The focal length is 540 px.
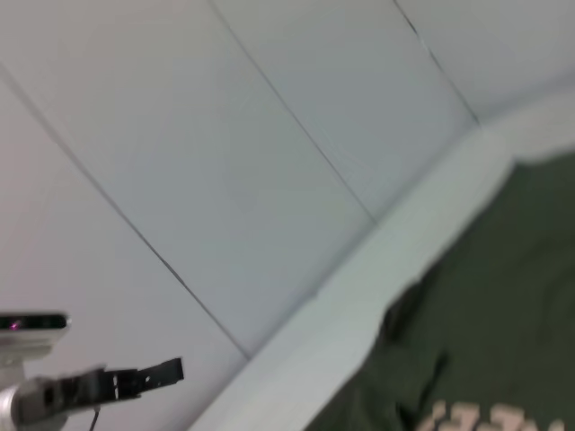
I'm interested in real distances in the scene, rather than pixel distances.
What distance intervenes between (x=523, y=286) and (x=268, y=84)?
678 millimetres

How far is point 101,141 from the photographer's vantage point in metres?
0.911

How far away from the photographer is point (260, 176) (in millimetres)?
1027

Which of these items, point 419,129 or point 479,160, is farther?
point 419,129

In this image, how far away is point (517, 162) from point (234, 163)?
1.585ft

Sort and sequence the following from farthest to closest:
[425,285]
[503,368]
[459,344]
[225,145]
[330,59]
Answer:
[330,59] > [225,145] > [425,285] > [459,344] > [503,368]

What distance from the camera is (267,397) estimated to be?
0.762 m

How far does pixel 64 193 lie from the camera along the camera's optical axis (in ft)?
2.865

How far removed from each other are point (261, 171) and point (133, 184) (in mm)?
238

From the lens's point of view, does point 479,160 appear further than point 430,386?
Yes

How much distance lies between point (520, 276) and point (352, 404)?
0.218 meters

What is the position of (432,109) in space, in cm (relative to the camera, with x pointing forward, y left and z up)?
(123.5, -31.5, 24.5)

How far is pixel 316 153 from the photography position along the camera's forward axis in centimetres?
108.8

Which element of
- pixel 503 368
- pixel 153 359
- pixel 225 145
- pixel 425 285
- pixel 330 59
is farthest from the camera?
pixel 330 59

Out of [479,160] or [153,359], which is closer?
[153,359]

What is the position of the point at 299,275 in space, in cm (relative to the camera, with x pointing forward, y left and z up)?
(102.8, -1.2, -10.9)

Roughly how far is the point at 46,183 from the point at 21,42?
9.17 inches

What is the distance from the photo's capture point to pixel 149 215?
925 mm

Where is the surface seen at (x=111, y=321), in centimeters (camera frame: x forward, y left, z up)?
(87.4, 28.9, -16.5)

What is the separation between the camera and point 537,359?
1.456ft

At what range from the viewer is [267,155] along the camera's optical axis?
3.415 feet

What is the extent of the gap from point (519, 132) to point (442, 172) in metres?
0.168

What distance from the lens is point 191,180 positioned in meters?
0.967
